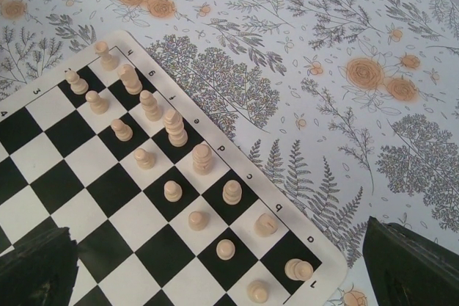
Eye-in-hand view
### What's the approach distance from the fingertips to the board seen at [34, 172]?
0.170 m in the pointing direction.

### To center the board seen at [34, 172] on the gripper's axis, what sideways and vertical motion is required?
Shift 0.179 m to the left and 0.086 m down.

